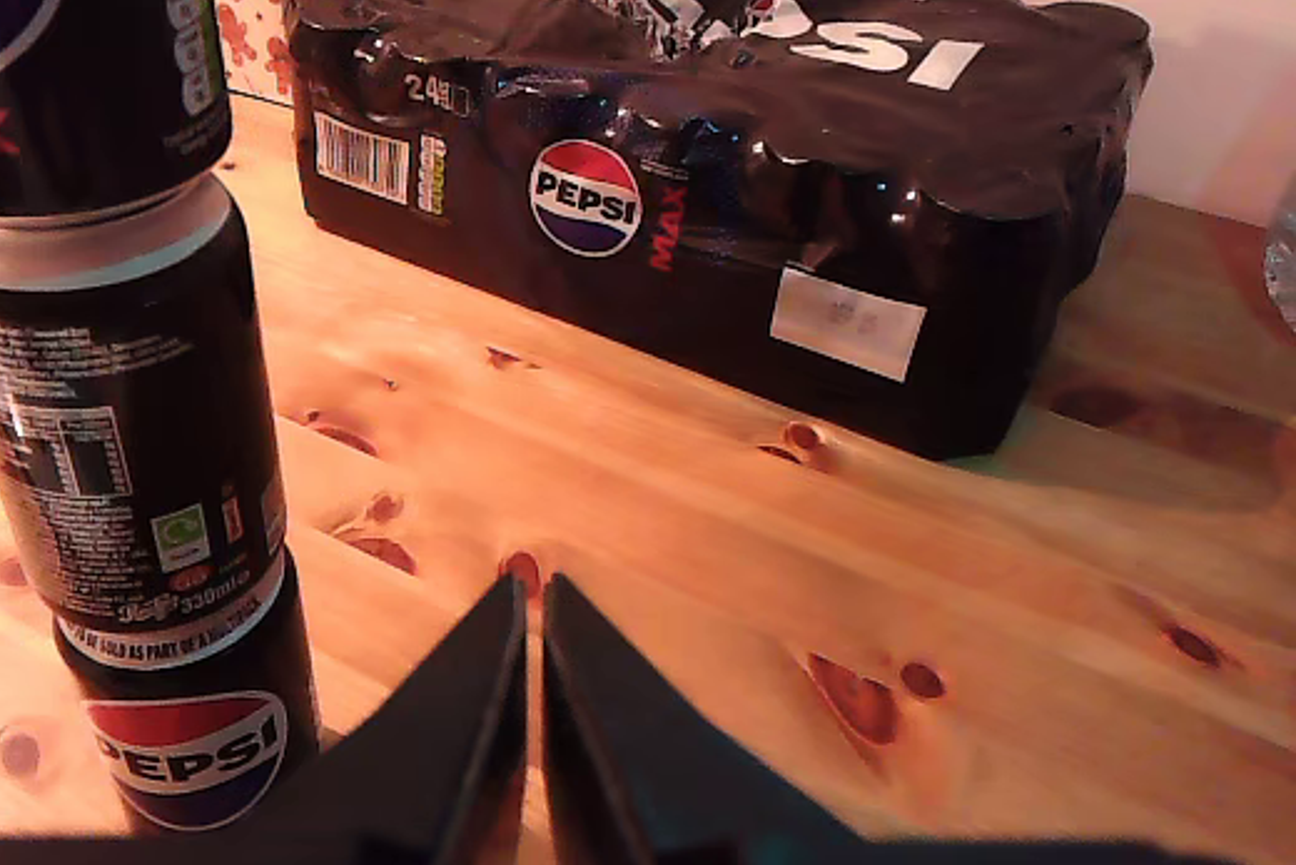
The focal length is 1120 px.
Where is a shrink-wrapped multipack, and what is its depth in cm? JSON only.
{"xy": [748, 143], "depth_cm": 47.7}
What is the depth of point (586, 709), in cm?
9.7
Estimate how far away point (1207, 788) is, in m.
0.374
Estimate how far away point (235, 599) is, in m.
0.279
